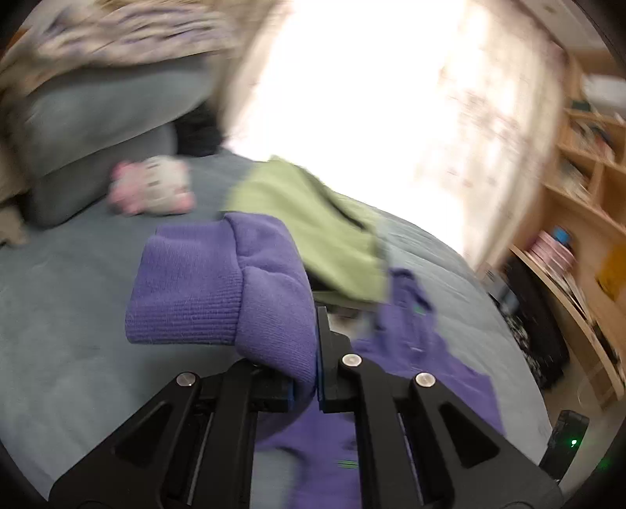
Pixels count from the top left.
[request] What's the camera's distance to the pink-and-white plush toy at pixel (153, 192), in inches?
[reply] 20.0 in.
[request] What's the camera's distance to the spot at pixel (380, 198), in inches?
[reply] 56.5 in.
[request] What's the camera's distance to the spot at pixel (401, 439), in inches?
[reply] 1.7 in.
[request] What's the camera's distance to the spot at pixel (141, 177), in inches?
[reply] 19.4 in.
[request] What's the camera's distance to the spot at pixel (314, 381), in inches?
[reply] 3.1 in.
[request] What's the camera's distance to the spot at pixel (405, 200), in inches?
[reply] 55.2 in.
